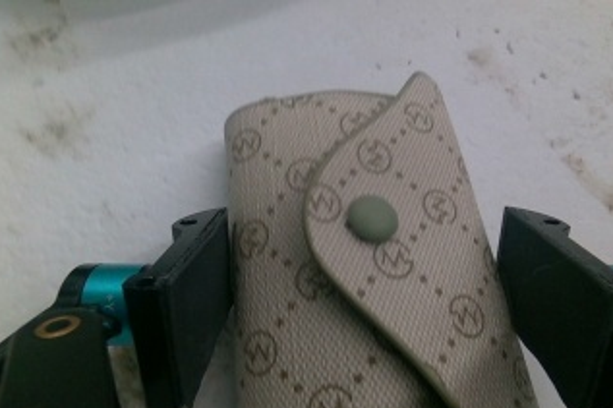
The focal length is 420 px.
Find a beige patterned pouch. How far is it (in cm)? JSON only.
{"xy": [381, 374], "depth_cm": 7.6}
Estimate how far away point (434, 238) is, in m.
0.087
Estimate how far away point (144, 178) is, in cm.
11.8
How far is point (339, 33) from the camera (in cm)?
15.1
